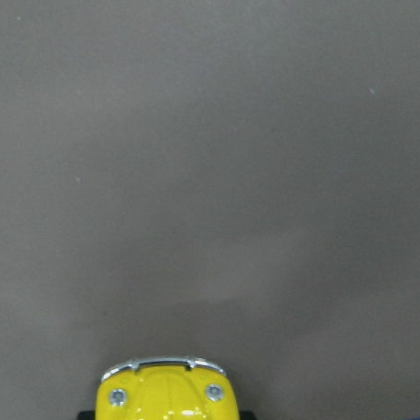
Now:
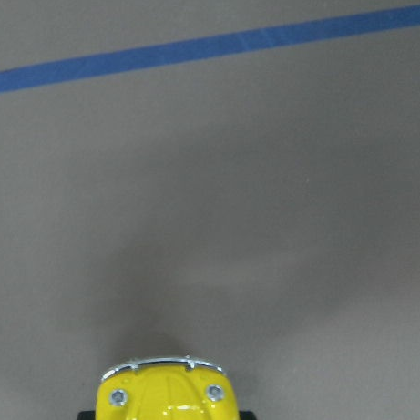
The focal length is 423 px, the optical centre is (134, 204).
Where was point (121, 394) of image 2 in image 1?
moved
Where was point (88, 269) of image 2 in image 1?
out of view
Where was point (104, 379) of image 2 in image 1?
moved
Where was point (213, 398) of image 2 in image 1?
moved
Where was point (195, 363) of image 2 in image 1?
moved
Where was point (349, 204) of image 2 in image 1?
out of view
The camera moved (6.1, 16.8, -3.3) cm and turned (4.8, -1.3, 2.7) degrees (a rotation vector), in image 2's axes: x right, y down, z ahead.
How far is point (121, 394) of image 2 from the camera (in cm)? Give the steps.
Match in image 1: it moved, so can't triangulate
Depth by eye: about 13.4 cm
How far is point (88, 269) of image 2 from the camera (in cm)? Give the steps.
Match in image 1: out of view, so can't triangulate
Depth by eye: about 17.8 cm
